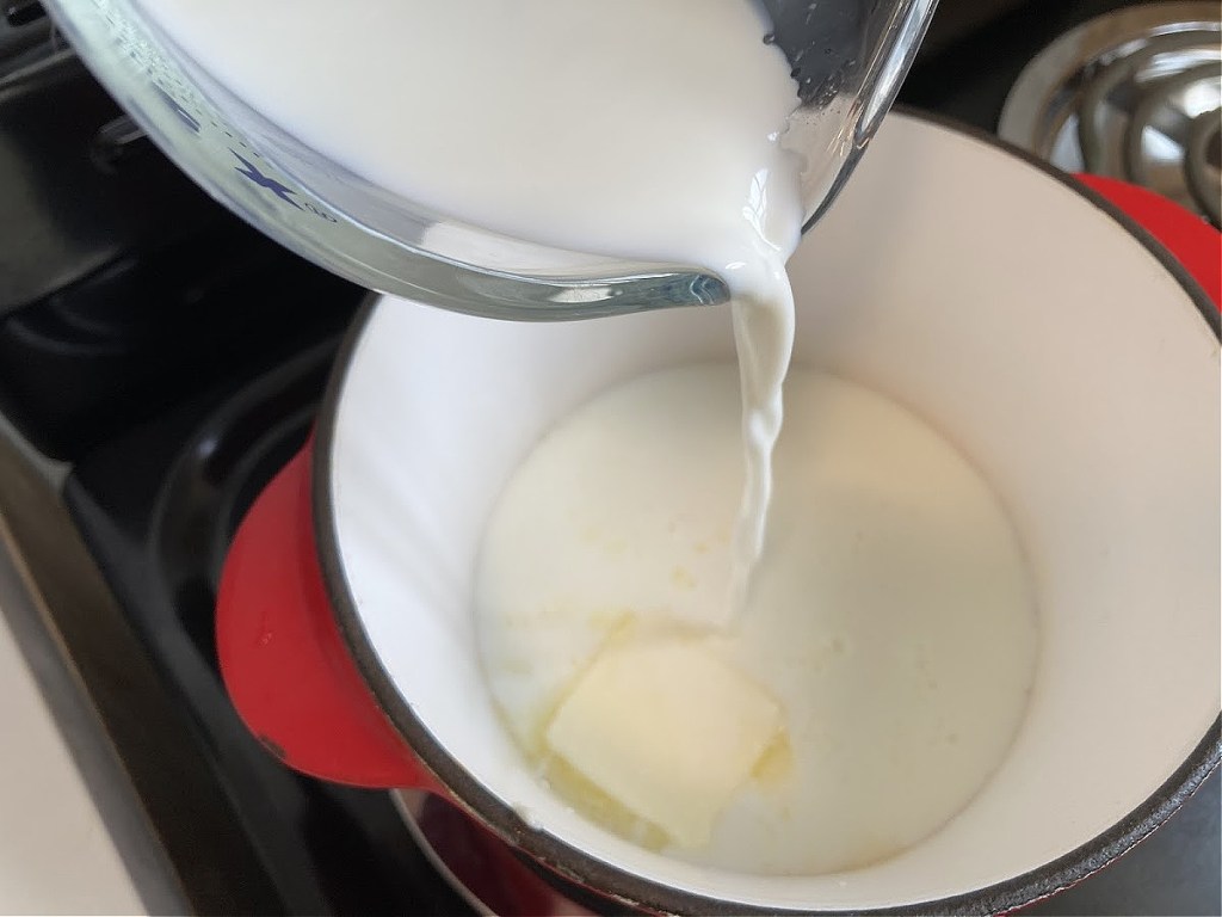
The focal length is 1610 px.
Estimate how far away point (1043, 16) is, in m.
0.505
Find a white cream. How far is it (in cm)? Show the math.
Pixel: (814, 623)
Endpoints: (511, 487), (1014, 721)
Apparent size = √((1014 − 511)² + (721 − 487)²) = 555 px
Physical size ≈ 15.4 cm
Depth = focal length × physical size / apparent size = 1610 × 15.4 / 555 = 44.7 cm
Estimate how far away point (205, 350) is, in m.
0.451
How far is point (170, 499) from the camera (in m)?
0.445
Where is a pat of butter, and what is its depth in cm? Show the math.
Pixel: (666, 731)
Endpoints: (561, 707), (761, 754)
Apparent size = √((761 − 561)² + (754 − 707)²) = 205 px
Physical size ≈ 5.4 cm
Depth = focal length × physical size / apparent size = 1610 × 5.4 / 205 = 42.4 cm
